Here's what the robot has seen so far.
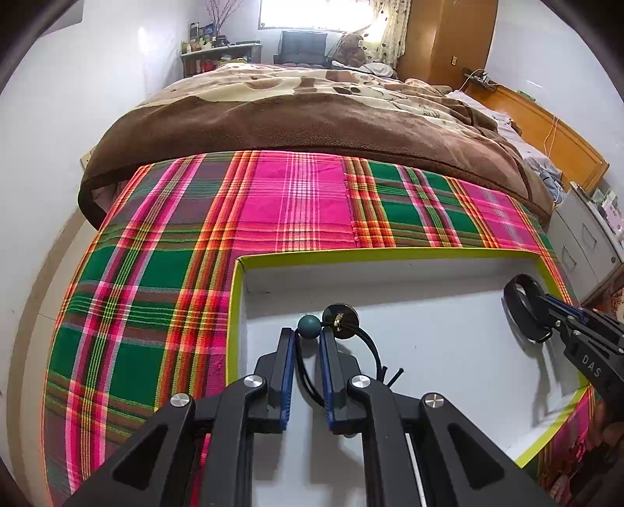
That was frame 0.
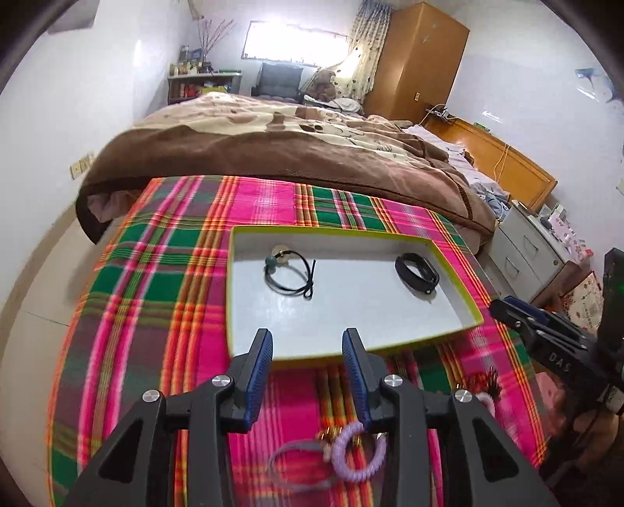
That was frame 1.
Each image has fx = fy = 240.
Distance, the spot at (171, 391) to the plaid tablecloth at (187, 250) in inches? 6 inches
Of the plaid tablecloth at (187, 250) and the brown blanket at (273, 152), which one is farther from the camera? the brown blanket
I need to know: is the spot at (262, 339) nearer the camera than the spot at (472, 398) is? no
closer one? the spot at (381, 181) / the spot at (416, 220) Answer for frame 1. the spot at (416, 220)
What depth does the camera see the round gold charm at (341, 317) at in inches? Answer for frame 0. 5 inches
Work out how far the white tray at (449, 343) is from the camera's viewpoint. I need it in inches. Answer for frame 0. 5 inches
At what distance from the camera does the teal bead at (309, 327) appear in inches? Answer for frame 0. 5 inches
